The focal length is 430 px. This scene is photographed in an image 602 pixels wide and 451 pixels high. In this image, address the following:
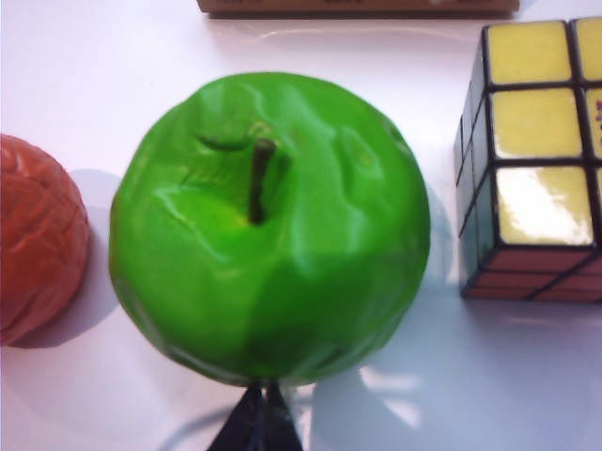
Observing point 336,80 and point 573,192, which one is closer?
point 573,192

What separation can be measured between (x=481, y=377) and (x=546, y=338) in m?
0.02

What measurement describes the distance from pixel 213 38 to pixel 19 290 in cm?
13.3

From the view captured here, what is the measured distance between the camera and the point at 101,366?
15.6cm

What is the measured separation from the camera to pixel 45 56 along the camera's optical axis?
0.22 m

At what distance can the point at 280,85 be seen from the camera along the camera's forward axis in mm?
96

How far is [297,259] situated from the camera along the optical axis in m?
0.08

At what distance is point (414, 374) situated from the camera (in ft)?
0.44

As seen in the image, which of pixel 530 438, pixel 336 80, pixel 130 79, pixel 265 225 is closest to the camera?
pixel 265 225

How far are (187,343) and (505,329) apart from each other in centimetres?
9.8

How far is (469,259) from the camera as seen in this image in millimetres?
120

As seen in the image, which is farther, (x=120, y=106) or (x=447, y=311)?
(x=120, y=106)

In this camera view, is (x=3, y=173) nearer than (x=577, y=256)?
No

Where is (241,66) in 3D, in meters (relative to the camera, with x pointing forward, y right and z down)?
(0.188, -0.029, -0.069)

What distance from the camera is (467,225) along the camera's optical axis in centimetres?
12.5

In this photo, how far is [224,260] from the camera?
0.08 m

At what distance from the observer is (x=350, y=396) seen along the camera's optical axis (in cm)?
13.6

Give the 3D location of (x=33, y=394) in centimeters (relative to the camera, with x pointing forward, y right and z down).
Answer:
(15.8, -10.1, 6.3)

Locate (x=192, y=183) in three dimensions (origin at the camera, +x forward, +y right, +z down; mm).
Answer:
(93, -25, -9)

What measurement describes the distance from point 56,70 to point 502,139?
21.1cm

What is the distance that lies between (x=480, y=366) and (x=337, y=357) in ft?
0.20

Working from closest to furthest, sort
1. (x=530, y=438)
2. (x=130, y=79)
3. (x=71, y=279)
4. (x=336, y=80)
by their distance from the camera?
(x=530, y=438)
(x=71, y=279)
(x=336, y=80)
(x=130, y=79)

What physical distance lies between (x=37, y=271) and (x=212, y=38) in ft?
0.41
